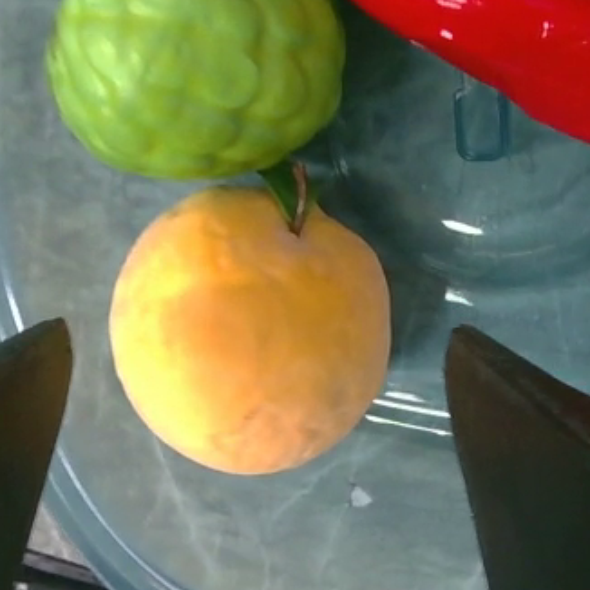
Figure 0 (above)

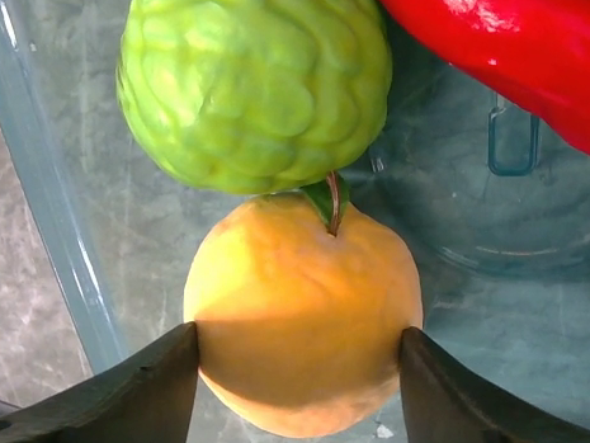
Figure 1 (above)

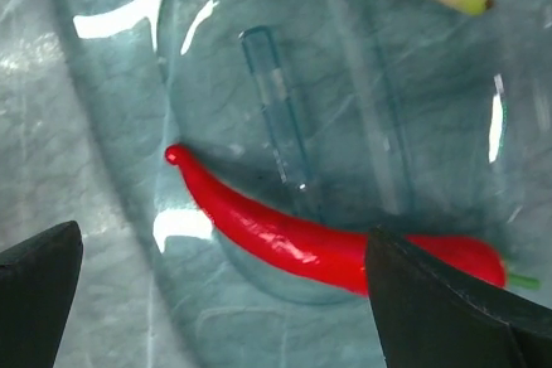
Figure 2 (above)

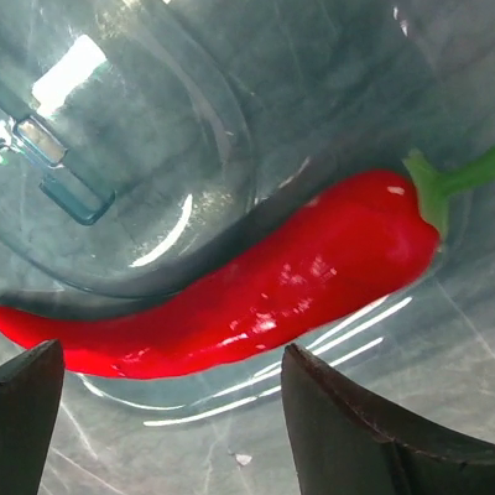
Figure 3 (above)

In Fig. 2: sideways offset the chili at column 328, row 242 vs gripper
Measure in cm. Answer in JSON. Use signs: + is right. {"right_cm": 4.4}
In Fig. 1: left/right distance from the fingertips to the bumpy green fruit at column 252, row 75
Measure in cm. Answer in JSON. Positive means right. {"right_cm": -0.9}
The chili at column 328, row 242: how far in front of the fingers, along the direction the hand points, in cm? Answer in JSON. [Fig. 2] {"answer_cm": 3.1}
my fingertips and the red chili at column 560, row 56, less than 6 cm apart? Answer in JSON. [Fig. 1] {"answer": false}
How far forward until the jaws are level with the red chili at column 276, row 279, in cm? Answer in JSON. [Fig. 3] {"answer_cm": 0.9}
